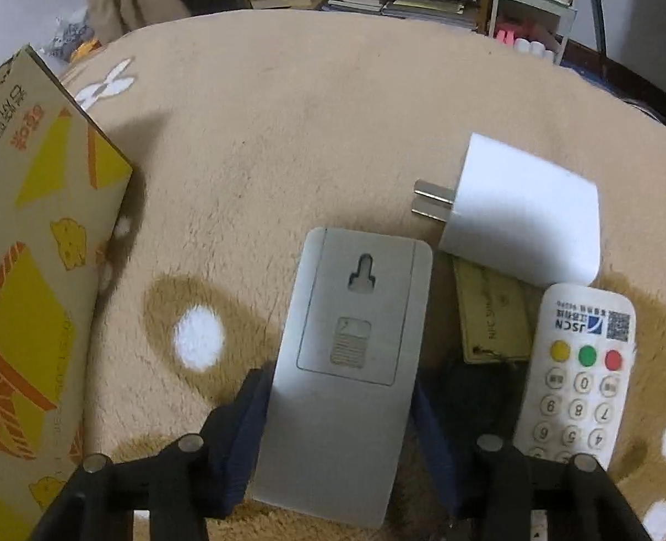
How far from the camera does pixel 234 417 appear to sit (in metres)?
0.09

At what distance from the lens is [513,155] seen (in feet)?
0.39

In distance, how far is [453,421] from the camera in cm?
8.3

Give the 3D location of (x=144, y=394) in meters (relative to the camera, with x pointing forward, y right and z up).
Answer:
(0.130, -0.086, -0.055)

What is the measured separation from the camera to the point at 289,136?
169mm

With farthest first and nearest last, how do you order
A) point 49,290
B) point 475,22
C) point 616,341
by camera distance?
1. point 475,22
2. point 49,290
3. point 616,341

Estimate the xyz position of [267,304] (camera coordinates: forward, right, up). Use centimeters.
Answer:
(13.6, -2.7, -1.4)

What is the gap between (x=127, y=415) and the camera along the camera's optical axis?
127mm

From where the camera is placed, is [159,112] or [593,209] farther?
[159,112]

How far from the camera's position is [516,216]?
0.11 metres

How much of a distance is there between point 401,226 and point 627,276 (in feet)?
0.38

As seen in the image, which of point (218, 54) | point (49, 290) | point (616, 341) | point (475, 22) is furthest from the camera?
point (475, 22)

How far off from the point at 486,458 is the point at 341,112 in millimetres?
171

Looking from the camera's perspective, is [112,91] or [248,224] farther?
[112,91]

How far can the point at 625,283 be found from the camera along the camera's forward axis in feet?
0.38

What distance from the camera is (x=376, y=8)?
710 mm

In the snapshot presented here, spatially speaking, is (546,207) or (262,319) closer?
(546,207)

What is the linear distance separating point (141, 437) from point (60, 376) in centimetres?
5.1

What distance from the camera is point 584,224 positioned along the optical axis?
0.343 ft

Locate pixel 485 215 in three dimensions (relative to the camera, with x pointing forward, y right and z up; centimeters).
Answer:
(11.0, 5.3, 2.0)

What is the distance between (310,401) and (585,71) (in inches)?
49.30

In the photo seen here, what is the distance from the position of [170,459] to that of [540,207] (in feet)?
0.47

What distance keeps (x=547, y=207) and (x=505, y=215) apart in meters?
0.02
